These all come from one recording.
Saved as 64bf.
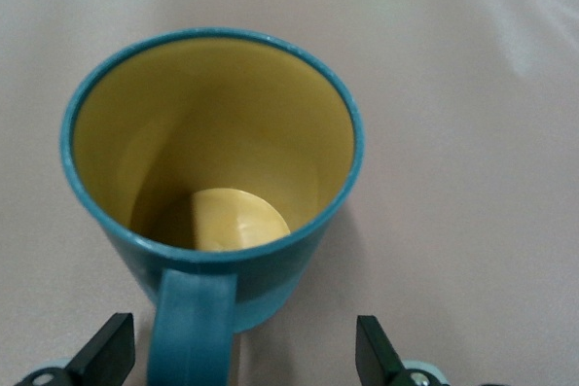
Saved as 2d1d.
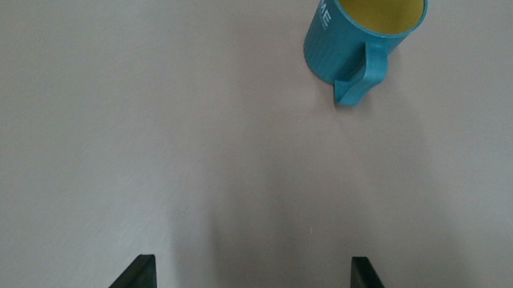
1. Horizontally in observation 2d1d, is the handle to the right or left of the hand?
right
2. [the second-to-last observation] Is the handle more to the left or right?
left
